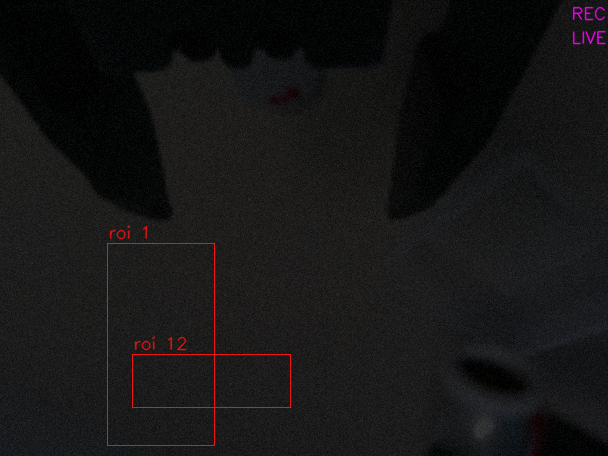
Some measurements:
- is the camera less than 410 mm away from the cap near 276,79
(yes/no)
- Yes.
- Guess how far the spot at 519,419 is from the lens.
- Approx. 171 mm.
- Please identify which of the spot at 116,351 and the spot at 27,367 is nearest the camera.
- The spot at 116,351.
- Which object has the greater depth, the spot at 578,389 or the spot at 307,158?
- The spot at 578,389.
